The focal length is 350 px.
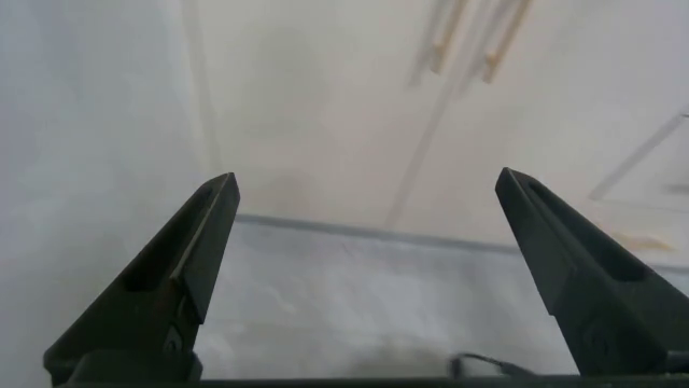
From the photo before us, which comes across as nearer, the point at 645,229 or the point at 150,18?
the point at 150,18

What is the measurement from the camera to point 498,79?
1.797ft

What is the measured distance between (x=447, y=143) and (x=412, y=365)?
1.665 ft

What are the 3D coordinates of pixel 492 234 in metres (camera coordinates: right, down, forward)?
(0.373, 0.098, 0.874)

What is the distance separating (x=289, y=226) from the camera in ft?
3.05

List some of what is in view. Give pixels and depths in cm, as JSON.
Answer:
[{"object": "grey floor", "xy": [356, 303], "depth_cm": 85.4}]

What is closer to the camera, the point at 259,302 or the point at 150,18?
the point at 150,18

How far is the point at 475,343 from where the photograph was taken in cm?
84.4

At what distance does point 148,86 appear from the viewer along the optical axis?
1.519 ft

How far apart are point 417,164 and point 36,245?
58.1 centimetres

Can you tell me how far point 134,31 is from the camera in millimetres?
411

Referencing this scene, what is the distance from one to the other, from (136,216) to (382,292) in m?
0.60

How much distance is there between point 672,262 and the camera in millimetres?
980

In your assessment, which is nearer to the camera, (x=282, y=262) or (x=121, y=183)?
(x=121, y=183)

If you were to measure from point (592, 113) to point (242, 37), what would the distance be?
59.2cm

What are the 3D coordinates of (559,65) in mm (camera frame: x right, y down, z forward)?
(328, -199, 527)

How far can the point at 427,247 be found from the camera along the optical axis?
0.97 meters

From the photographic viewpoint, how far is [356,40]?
50.4cm
